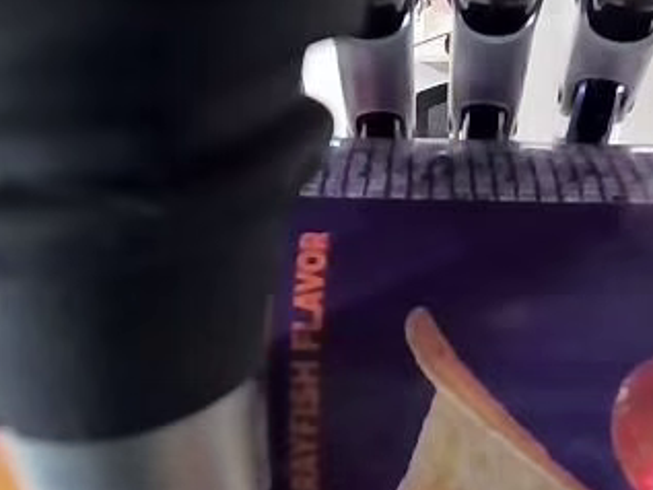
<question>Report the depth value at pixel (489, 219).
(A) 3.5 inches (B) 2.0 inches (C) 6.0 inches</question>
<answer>(A) 3.5 inches</answer>
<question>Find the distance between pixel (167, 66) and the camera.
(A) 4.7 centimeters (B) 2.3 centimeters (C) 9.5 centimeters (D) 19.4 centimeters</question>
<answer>(A) 4.7 centimeters</answer>
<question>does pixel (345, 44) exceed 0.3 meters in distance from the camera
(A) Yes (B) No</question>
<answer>(B) No</answer>
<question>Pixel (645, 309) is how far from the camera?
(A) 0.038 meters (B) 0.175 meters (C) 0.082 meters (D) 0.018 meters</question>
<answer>(C) 0.082 meters</answer>
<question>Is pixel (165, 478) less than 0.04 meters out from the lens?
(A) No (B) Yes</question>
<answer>(A) No</answer>
